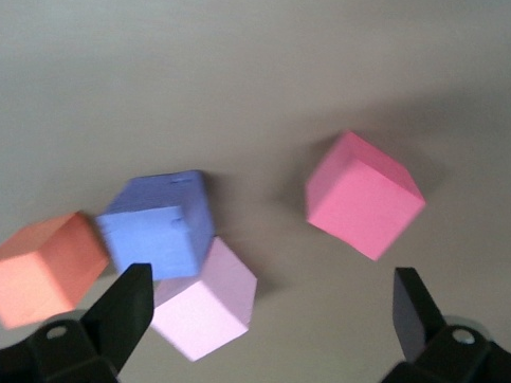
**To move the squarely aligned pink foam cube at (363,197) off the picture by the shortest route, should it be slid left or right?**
Right.

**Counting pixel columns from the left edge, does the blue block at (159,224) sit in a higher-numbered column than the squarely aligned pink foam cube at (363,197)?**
No.

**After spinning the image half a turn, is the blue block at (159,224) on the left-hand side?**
No.

